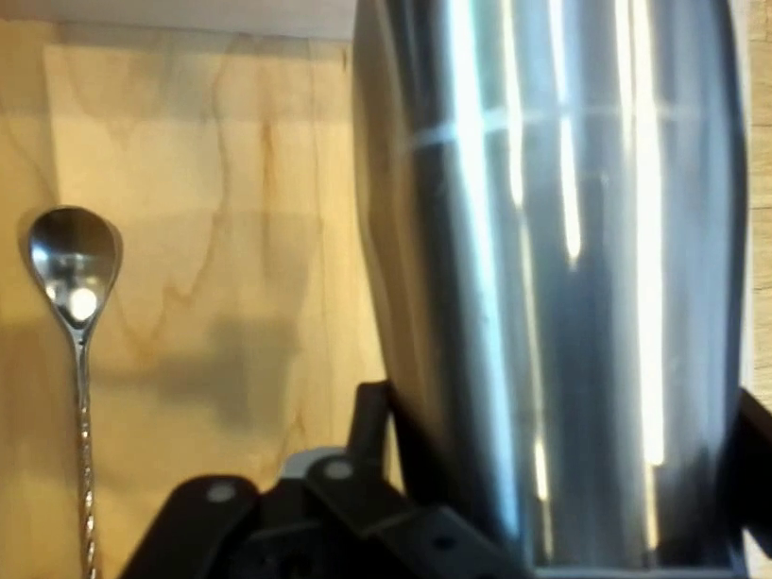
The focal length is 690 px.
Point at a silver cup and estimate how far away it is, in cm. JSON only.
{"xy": [550, 130], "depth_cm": 12.1}
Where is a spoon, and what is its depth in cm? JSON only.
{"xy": [71, 234], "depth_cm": 23.2}
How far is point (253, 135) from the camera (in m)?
0.265
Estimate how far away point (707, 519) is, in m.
0.137
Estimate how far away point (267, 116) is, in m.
0.266
